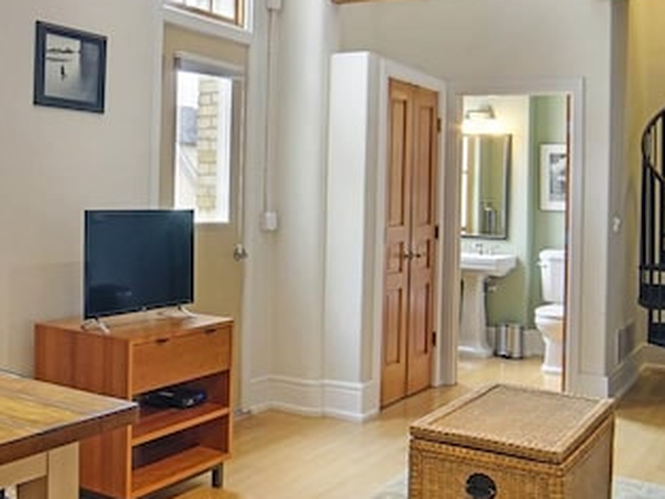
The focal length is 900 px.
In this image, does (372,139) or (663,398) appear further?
(663,398)

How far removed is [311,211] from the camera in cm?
546

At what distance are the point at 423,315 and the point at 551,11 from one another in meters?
2.20

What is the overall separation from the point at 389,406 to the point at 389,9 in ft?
9.25

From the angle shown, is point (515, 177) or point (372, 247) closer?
point (372, 247)

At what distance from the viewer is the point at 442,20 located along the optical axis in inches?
253

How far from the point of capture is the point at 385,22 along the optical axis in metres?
6.57

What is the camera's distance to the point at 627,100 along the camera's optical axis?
22.0ft

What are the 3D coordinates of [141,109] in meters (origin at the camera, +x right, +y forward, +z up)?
(-0.93, 4.29, 0.69)

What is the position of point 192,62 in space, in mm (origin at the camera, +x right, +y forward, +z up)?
(-737, 4651, 987)

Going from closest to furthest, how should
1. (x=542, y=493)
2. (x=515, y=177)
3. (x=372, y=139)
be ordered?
(x=542, y=493) → (x=372, y=139) → (x=515, y=177)

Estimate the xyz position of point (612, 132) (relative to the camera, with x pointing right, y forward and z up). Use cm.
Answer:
(180, 616, 77)

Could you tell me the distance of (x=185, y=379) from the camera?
12.6 feet

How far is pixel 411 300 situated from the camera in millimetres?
6099

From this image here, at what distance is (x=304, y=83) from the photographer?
543 centimetres

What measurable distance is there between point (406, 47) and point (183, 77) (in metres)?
2.32

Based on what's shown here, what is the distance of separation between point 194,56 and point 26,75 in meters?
1.24

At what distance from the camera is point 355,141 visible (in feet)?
17.6

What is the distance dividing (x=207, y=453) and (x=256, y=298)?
148 centimetres

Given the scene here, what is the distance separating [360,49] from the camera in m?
6.32

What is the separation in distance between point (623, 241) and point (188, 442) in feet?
12.8

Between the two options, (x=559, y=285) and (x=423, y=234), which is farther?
(x=559, y=285)

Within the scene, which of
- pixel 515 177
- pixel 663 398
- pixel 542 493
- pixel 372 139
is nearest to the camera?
pixel 542 493
